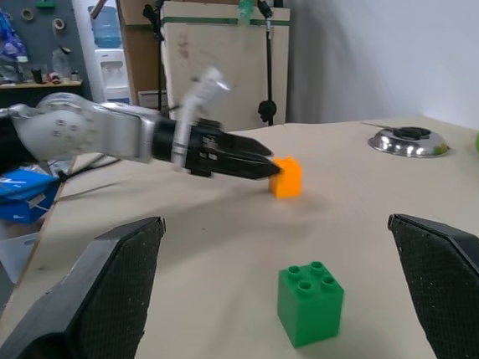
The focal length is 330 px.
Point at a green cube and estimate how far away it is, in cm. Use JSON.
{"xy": [310, 304], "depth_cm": 19.4}
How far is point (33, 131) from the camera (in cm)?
31.7
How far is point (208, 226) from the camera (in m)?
0.337
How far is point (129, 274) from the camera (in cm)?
7.6
